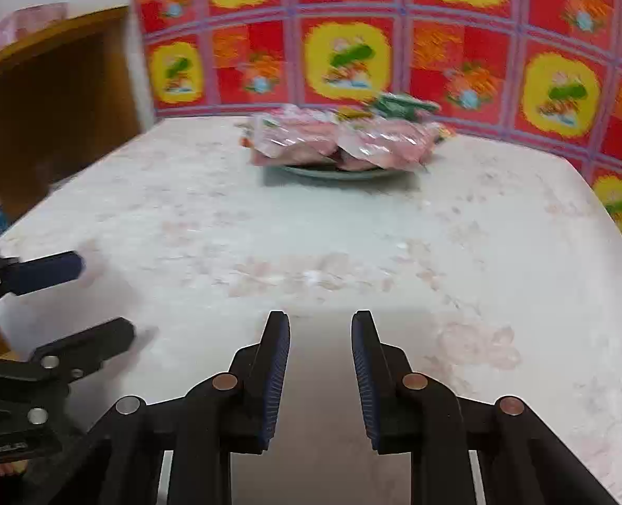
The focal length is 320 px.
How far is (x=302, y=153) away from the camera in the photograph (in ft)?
0.766

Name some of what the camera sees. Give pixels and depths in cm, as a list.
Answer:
- green packet (403, 105): 27.0 cm

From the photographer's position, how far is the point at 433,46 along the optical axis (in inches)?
12.37

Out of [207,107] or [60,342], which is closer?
[60,342]

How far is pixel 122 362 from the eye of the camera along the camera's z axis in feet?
0.482

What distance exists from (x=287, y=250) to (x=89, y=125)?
24.51 inches

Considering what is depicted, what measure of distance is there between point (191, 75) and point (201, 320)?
1.467ft

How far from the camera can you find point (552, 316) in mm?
146

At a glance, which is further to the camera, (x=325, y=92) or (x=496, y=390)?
(x=325, y=92)

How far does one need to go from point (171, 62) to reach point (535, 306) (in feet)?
1.907

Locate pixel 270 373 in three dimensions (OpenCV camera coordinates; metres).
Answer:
(-0.012, 0.034, 0.086)

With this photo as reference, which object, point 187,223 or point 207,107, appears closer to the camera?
point 187,223

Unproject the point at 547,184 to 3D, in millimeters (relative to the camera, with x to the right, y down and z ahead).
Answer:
(233, -65, 251)

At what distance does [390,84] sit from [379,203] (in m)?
0.223

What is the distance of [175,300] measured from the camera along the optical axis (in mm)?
181

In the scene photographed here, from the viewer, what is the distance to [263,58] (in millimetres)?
396

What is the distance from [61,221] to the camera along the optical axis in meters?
0.260

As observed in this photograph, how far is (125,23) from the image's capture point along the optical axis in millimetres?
395
